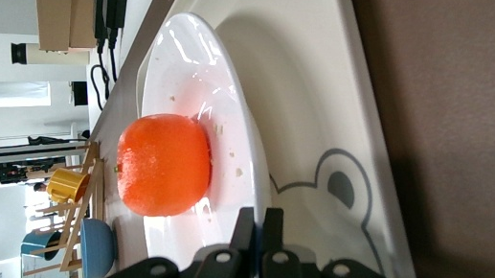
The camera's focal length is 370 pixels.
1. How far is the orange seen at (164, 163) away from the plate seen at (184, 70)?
Straight-line distance, the orange seen at (164, 163) to the plate seen at (184, 70): 6.3 cm.
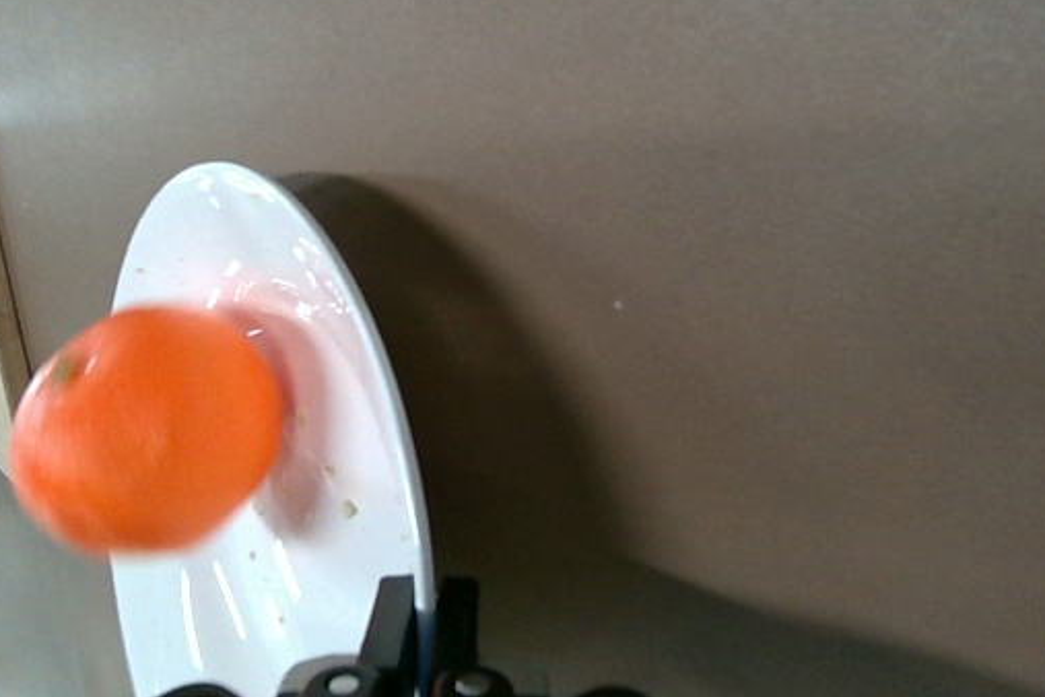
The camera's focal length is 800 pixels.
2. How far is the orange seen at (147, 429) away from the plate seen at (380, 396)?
Straight-line distance, the orange seen at (147, 429) to the plate seen at (380, 396): 8.0 cm.
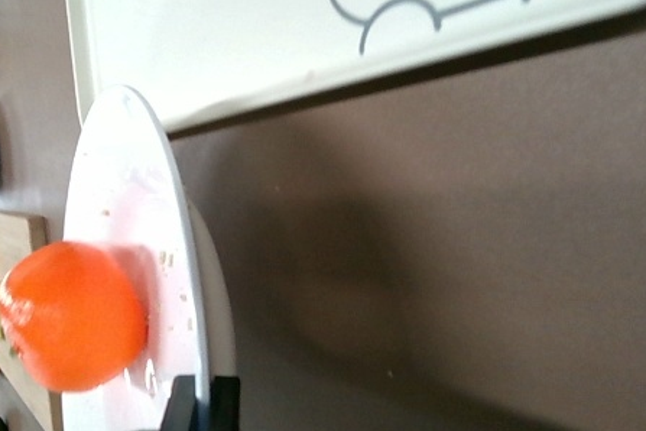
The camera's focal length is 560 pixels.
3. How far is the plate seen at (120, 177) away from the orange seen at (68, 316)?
Straight-line distance, the plate seen at (120, 177) to the orange seen at (68, 316): 6.4 cm.
